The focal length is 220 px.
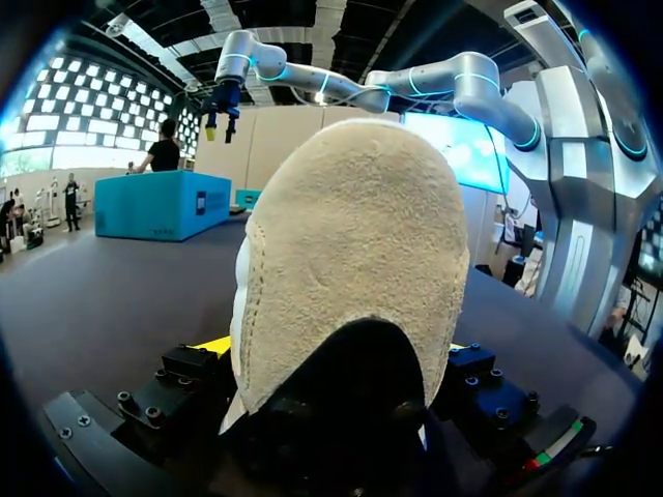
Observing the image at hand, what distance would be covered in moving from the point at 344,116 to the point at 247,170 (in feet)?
3.97

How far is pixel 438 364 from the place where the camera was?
0.06 meters

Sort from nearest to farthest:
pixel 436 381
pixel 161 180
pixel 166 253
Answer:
pixel 436 381, pixel 166 253, pixel 161 180

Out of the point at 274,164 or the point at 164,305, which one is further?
the point at 274,164

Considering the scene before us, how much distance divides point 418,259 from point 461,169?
2.02 meters

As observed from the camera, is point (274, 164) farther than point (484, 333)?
Yes

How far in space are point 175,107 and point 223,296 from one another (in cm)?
704.2

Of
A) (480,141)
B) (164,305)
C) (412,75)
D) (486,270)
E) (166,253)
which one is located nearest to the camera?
(164,305)

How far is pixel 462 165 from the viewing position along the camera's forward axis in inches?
61.03

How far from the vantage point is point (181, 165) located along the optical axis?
125.97 inches

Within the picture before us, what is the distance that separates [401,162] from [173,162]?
7.090 feet

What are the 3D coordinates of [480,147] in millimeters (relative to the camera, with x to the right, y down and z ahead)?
(1297, -915, 1404)

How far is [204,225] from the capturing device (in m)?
0.48

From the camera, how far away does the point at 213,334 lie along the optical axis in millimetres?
140

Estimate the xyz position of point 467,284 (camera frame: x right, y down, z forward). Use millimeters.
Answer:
(235, 53, 320)

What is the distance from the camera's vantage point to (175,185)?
326 millimetres

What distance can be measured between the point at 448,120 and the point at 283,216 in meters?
2.19

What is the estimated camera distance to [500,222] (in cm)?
235.5

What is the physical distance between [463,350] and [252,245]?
0.303ft

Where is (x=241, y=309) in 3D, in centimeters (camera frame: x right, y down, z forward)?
(-2.4, 1.5, 5.4)

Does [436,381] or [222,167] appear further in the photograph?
[222,167]

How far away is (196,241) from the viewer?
14.88 inches

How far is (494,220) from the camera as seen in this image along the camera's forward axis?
238.6 cm
